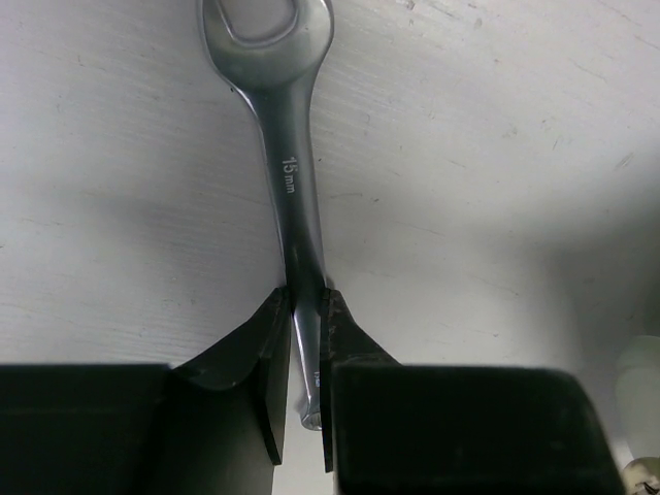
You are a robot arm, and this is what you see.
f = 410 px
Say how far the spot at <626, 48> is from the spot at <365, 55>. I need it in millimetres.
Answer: approximately 72 millimeters
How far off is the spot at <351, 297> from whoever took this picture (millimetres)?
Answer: approximately 154 millimeters
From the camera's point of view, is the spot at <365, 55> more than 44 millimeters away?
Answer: yes
